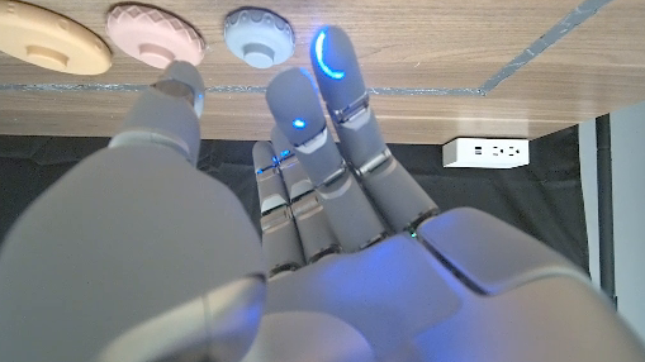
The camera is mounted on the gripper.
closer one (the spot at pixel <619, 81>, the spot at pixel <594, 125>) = the spot at pixel <619, 81>
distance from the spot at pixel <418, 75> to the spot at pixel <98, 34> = 32.1 cm
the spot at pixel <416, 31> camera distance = 24.8 cm
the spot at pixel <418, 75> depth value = 32.4 cm
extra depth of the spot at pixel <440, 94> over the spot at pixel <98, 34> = 11.2 cm
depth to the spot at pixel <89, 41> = 25.6 cm
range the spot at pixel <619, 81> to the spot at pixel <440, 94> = 18.7 cm
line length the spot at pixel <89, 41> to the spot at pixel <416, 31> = 29.0 cm
